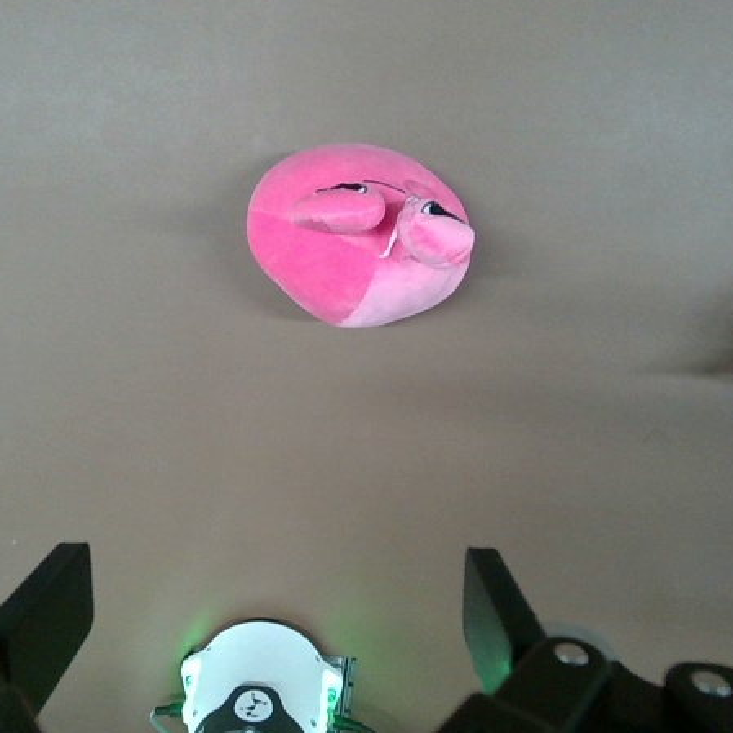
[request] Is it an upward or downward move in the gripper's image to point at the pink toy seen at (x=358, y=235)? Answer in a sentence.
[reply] As shown by the wrist cam, the gripper reaches the pink toy seen at (x=358, y=235) in aim by moving up.
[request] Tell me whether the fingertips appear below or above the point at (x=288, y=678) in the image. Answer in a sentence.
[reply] In the image, the fingertips are above the point at (x=288, y=678).
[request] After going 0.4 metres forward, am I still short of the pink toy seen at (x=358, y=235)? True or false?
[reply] false
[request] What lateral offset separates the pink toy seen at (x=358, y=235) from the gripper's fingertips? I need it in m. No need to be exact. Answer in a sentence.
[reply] With respect to the gripper tips, the lateral displacement of the pink toy seen at (x=358, y=235) is 0.04 metres to the right.
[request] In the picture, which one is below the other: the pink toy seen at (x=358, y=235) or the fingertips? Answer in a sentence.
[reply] The fingertips appear below the pink toy seen at (x=358, y=235) in the picture.
